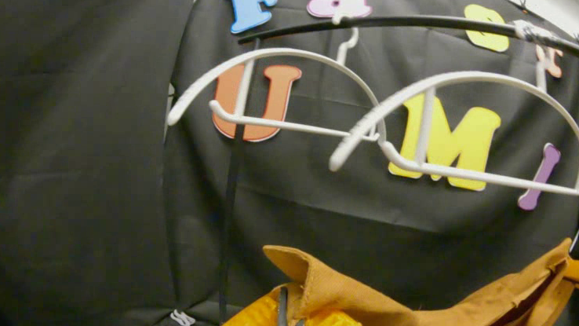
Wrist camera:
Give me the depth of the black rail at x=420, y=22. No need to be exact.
around 8 inches
